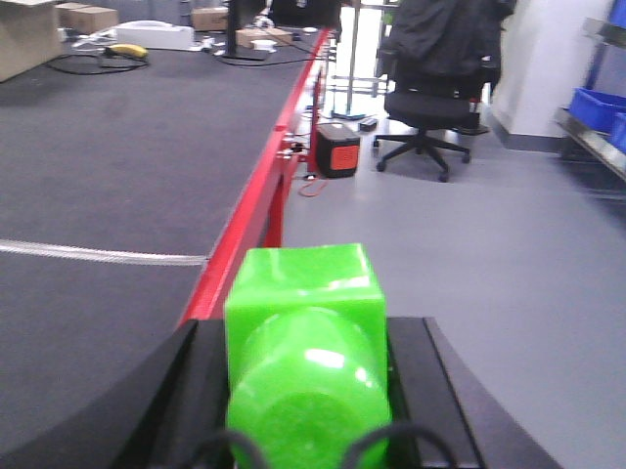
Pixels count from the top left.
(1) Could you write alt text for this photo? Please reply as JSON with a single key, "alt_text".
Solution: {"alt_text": "View from a gripper in an indoor workspace, with a bright object held up close, a dark surface on the left and a grey floor on the right."}
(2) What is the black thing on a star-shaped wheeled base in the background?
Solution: It's an office chair.
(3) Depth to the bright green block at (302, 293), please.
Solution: ~0.1 metres
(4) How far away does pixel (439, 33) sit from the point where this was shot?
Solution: ~2.8 metres
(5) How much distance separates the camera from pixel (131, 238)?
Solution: ~0.8 metres
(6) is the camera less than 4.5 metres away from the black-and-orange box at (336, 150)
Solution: yes
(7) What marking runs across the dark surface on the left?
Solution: A thin white line runs across it.
